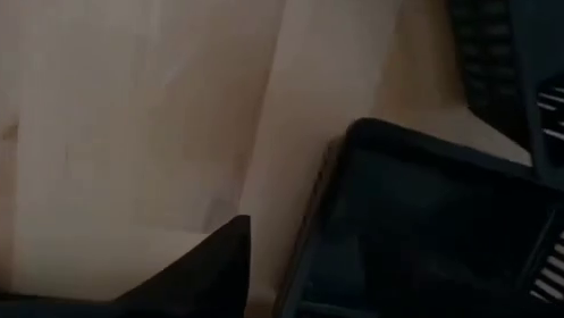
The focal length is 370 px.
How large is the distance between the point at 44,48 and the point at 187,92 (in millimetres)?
55

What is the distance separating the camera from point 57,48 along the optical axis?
139 millimetres

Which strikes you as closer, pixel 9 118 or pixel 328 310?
pixel 9 118

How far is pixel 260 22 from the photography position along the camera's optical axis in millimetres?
157

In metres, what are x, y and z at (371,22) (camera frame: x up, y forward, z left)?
(0.062, 0.168, -0.041)

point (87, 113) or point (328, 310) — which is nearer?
point (87, 113)

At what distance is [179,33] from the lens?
0.490ft

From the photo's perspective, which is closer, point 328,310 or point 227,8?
point 227,8

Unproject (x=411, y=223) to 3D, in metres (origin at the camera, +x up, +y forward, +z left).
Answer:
(-0.032, 0.185, -0.065)

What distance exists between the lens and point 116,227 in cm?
15.9

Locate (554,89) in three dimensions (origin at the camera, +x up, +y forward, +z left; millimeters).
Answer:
(33, 177, -131)

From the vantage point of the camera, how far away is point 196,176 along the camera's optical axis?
0.537 feet

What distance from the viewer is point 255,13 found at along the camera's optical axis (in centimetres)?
15.5

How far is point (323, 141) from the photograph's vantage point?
0.575 ft

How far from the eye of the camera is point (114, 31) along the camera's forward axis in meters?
0.143

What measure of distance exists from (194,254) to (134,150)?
0.307 feet

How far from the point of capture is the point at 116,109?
0.149 metres

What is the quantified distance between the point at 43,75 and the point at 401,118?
0.157 meters

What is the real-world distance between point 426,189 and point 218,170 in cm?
10.0

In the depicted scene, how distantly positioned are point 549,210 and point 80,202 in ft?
0.766

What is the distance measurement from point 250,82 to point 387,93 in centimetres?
6.7
